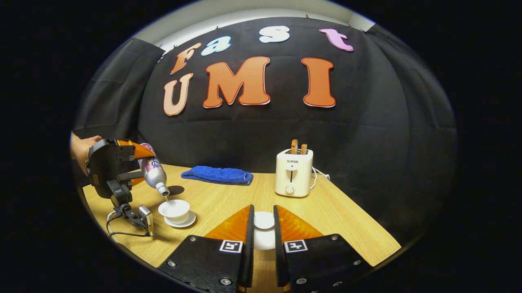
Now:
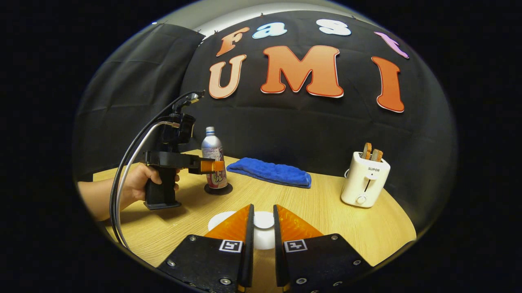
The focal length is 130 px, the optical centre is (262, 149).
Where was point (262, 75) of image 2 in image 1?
[204, 92]
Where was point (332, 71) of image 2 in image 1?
[260, 80]
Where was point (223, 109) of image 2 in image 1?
[175, 124]
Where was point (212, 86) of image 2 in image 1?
[166, 104]
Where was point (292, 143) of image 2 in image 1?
[232, 149]
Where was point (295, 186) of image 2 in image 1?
[235, 184]
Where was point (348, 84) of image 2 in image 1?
[275, 90]
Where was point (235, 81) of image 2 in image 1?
[184, 98]
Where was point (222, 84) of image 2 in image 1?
[173, 102]
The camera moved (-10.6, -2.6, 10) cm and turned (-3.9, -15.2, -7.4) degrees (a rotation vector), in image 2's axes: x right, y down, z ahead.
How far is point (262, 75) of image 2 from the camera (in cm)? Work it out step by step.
Same point in image 1: (204, 92)
Lens distortion: too large to triangulate
Depth ≈ 54.6 cm
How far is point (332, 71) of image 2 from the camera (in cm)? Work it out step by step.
Same point in image 1: (260, 80)
Lens distortion: too large to triangulate
Depth ≈ 37.7 cm
